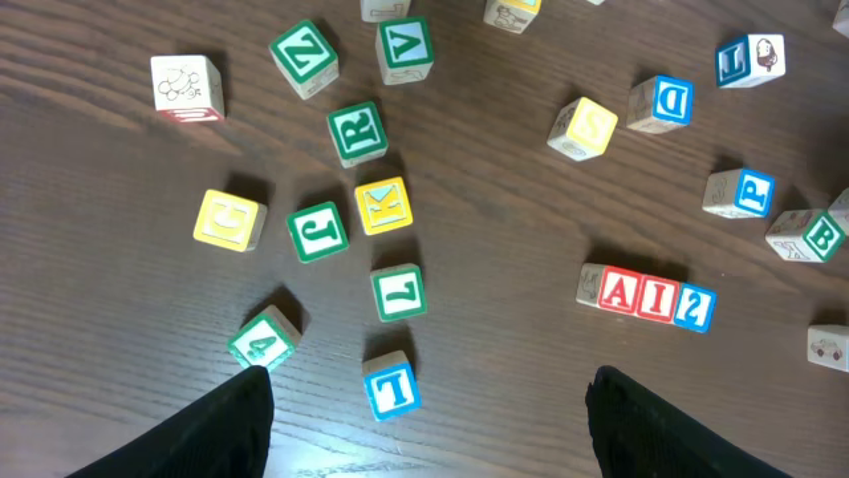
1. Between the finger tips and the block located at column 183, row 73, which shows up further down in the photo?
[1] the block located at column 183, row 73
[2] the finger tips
[2] the finger tips
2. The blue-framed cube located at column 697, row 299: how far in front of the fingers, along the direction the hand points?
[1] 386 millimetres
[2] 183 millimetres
[2] 183 millimetres
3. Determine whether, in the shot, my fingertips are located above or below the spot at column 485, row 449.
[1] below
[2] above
[2] above
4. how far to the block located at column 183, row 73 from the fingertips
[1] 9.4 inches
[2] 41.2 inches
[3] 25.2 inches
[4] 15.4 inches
[1] 9.4 inches
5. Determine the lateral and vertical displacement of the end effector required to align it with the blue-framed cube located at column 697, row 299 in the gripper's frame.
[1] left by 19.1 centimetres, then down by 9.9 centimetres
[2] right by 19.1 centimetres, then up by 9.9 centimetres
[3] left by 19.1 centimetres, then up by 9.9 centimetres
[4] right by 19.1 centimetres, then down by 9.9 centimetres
[4] right by 19.1 centimetres, then down by 9.9 centimetres
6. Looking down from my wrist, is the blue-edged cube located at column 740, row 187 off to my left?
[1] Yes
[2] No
[2] No
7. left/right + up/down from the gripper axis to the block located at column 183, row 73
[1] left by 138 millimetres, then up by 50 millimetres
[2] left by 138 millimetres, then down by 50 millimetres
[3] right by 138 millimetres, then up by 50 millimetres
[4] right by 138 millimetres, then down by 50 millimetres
[1] left by 138 millimetres, then up by 50 millimetres
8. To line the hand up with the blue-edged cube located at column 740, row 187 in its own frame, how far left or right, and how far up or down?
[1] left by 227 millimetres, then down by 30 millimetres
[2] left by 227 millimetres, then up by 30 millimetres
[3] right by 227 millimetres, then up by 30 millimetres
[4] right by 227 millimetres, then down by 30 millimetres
[4] right by 227 millimetres, then down by 30 millimetres
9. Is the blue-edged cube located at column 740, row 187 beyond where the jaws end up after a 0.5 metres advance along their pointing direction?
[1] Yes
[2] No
[2] No
